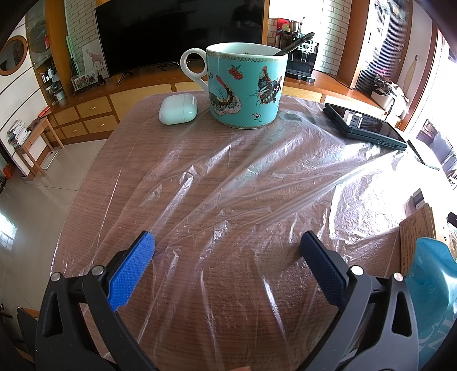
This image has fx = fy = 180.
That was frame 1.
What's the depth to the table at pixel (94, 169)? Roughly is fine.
Roughly 15 cm.
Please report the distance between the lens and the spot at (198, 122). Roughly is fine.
Roughly 18 cm from the viewpoint.
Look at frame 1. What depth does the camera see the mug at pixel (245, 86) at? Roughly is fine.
The depth is 14 cm.
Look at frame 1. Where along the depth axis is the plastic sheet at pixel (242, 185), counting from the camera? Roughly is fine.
The depth is 13 cm.
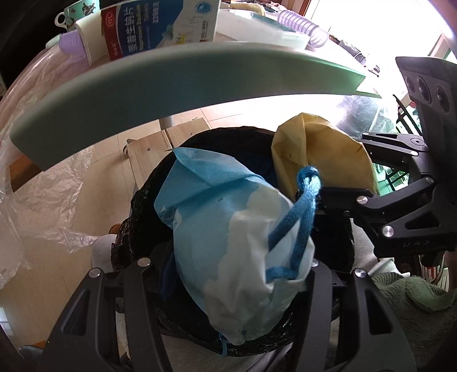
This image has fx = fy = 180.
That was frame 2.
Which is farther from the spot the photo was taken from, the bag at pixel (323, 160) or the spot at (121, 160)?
The spot at (121, 160) is more distant.
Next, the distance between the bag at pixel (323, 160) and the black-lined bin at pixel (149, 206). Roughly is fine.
Around 13 cm.
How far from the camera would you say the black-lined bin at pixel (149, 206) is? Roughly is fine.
About 12 cm.
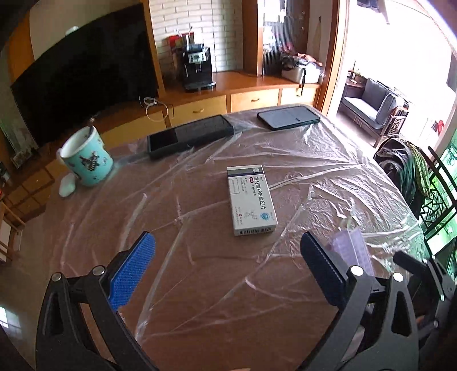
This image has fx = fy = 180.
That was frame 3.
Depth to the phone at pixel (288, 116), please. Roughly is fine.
Its depth is about 34 cm.
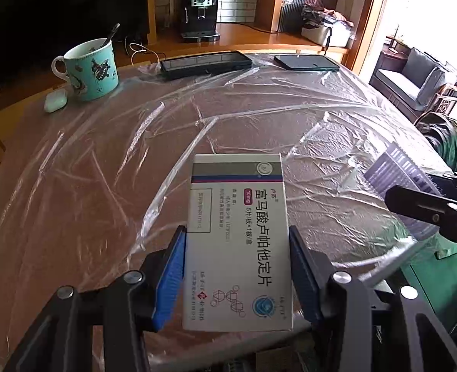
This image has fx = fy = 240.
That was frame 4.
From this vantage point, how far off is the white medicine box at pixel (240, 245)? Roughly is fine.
I'd say 11 cm.
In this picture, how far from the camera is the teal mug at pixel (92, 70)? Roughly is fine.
Estimated at 28 cm.
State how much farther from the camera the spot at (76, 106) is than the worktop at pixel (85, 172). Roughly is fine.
It's 8 cm deeper.
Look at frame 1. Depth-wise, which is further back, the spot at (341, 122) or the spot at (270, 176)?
The spot at (341, 122) is further.
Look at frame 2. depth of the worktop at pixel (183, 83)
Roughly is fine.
It's roughly 7 cm from the lens.
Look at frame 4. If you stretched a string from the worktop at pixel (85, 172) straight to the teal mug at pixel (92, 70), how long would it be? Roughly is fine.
About 17 cm apart.
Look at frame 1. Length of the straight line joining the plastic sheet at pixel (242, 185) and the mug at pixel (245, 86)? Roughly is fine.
It comes to 9 cm.
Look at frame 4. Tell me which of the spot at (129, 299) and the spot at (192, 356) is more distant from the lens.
It's the spot at (192, 356).
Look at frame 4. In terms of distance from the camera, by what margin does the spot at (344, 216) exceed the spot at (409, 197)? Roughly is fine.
The spot at (344, 216) sits 10 cm further back.
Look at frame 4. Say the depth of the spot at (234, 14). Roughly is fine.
It's 149 cm away.
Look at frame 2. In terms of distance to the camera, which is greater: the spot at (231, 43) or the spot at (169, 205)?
The spot at (169, 205) is farther.
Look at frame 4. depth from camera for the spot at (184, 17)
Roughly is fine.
107 cm from the camera.
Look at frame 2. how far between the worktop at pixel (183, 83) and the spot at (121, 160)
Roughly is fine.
I'd say 89 cm.
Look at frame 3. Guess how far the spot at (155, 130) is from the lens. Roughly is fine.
It's 108 cm away.
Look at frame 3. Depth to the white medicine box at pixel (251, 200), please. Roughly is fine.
Approximately 21 cm.
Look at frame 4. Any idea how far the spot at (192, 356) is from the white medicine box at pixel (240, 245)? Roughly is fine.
approx 9 cm
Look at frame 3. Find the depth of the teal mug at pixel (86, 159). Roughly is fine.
21 cm or so.
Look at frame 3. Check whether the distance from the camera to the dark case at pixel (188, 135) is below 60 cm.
yes
